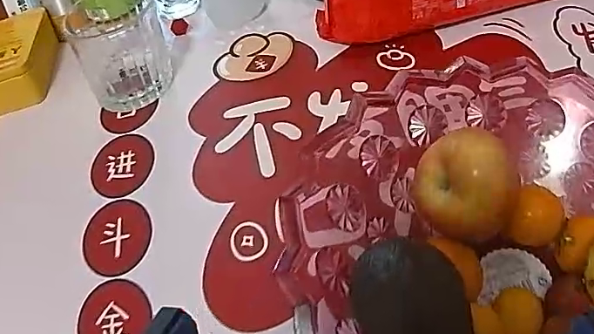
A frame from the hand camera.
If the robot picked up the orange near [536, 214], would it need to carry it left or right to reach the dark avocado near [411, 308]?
Left

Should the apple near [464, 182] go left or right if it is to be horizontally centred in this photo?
Left

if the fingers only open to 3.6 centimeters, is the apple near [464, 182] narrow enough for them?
No

